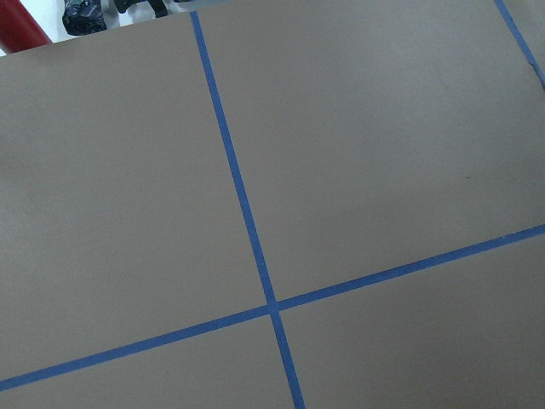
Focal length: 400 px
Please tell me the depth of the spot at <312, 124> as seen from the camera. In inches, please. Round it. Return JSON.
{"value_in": 19}
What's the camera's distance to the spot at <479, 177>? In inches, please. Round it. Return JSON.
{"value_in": 18}
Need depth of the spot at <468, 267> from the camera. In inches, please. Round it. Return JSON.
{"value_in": 17}
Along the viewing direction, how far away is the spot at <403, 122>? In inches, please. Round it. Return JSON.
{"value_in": 19}
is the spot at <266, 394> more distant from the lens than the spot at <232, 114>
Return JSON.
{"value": false}
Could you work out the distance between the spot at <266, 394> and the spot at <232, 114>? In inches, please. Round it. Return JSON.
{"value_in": 13}
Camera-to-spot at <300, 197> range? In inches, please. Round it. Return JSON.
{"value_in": 18}
